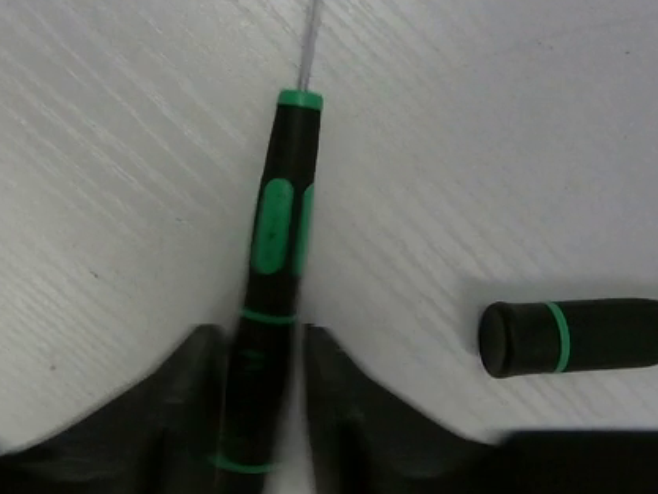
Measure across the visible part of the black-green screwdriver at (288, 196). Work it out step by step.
Real size ≈ 1.2 cm
Endpoints: (259, 193), (311, 200)
Size in the image = sqrt((311 - 259)^2 + (200 - 193)^2) = 52 px
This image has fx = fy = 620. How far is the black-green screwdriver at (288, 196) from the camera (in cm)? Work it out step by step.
Distance from the camera = focal length * real size / size in the image = 620 * 1.2 / 52 = 14.3 cm
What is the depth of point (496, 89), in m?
0.137
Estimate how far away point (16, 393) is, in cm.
15.3
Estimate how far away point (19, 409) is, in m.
0.154
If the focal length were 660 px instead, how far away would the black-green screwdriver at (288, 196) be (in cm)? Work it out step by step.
Distance from the camera = focal length * real size / size in the image = 660 * 1.2 / 52 = 15.2 cm
